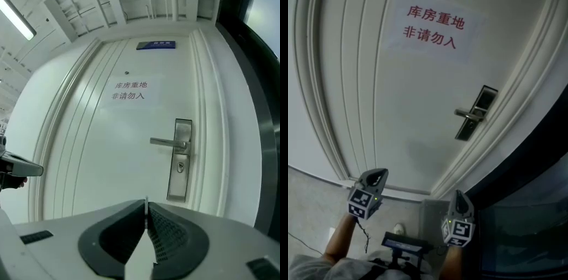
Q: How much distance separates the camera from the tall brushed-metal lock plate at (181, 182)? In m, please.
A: I'd estimate 0.355 meters.
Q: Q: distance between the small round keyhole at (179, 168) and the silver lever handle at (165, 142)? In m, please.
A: About 0.118 meters.
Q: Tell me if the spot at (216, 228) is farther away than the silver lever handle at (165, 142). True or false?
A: false
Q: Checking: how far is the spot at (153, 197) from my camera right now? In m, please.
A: Looks like 0.367 meters.
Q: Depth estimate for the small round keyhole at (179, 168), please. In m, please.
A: Somewhere near 0.374 meters.
